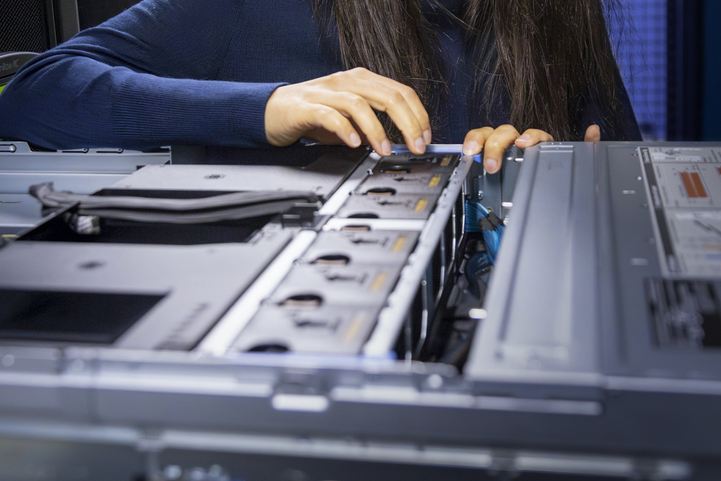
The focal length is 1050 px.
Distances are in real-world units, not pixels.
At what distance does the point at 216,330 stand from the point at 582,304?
0.23 metres

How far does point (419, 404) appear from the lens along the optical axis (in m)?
0.57

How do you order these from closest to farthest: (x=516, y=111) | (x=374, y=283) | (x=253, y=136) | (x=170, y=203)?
(x=374, y=283), (x=170, y=203), (x=253, y=136), (x=516, y=111)

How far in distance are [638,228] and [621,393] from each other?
29 cm

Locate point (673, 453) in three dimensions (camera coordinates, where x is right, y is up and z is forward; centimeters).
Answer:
(16, -11, 56)

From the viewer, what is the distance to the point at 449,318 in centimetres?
89

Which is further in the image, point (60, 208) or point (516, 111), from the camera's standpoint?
point (516, 111)

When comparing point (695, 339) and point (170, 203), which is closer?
point (695, 339)

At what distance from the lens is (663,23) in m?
4.04

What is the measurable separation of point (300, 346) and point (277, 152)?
2.05 ft

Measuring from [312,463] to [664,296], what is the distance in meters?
0.25

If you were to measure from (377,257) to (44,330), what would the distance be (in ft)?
0.85

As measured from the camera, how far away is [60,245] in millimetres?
815

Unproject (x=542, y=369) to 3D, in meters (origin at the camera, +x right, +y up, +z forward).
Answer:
(0.10, -0.07, 0.58)

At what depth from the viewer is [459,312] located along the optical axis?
0.91 meters

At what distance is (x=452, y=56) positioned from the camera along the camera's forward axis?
147 centimetres

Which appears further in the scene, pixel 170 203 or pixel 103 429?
pixel 170 203

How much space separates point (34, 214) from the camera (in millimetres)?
1021

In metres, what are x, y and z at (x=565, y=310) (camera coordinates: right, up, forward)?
(0.13, -0.04, 0.66)

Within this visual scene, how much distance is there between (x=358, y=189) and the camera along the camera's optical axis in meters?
0.96

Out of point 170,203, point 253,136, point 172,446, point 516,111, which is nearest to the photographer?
point 172,446

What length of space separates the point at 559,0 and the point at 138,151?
25.9 inches

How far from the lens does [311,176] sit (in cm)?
100
